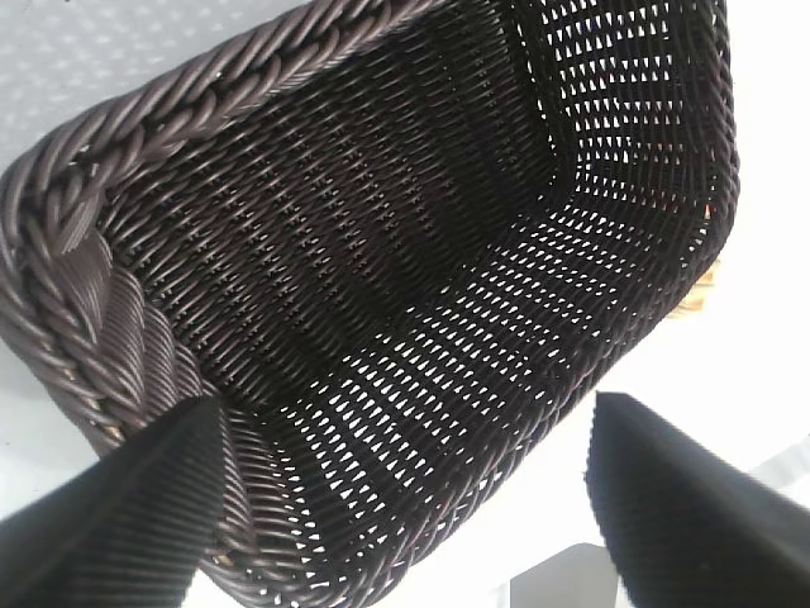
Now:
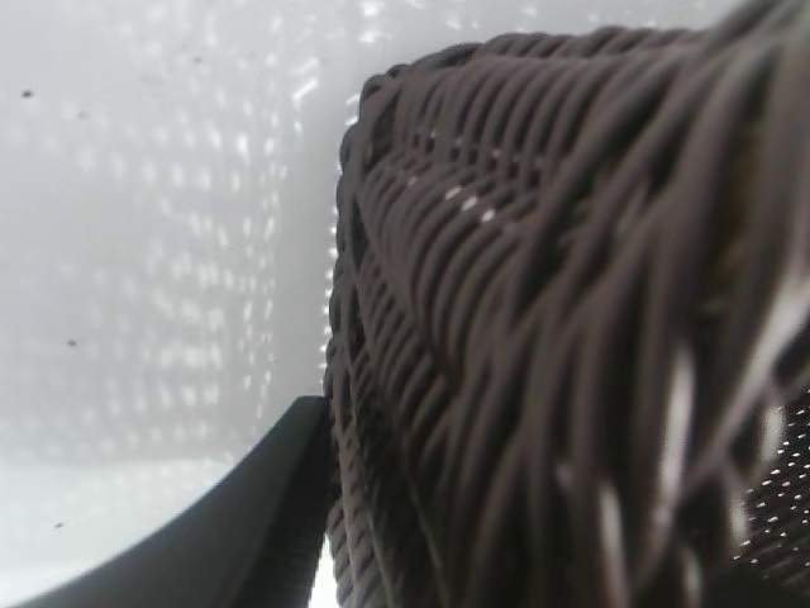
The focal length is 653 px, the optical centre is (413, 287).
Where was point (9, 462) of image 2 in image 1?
out of view
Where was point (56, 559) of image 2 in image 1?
out of view
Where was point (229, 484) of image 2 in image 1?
on the gripper
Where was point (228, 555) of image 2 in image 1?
on the gripper
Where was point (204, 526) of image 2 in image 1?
on the gripper
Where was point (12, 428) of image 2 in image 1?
out of view
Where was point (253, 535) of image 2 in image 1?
on the gripper
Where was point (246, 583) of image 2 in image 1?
on the gripper
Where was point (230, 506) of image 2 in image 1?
on the gripper
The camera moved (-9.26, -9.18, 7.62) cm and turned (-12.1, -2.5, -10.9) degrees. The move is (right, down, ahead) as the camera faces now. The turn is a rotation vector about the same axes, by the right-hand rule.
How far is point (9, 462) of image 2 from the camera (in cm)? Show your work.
In image 1: out of view, so can't triangulate
Depth ≈ 17.5 cm
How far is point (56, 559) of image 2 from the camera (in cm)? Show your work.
In image 1: out of view, so can't triangulate
Depth ≈ 19.6 cm
